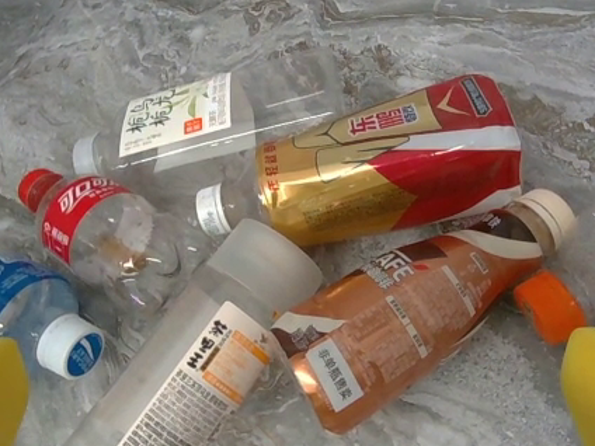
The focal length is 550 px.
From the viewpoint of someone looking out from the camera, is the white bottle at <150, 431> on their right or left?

Left.

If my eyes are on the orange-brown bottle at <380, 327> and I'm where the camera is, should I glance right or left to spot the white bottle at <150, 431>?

Left.

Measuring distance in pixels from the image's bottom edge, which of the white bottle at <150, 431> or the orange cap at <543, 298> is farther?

The orange cap.

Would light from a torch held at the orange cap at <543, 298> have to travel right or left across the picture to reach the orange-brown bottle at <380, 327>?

Left.

